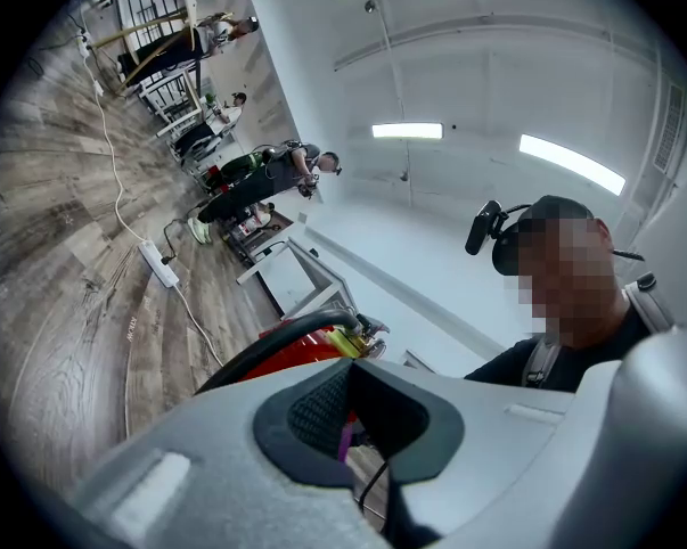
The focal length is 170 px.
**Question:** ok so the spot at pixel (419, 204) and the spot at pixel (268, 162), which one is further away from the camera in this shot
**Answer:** spot at pixel (419, 204)

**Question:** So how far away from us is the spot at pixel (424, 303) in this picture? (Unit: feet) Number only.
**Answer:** 6.2

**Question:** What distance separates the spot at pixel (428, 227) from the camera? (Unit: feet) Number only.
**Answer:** 8.5

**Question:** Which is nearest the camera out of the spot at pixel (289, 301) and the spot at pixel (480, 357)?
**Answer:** spot at pixel (480, 357)

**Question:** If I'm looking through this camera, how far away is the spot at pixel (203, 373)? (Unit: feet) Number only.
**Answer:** 1.4

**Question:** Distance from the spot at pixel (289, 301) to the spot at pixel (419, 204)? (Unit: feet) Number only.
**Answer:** 9.3

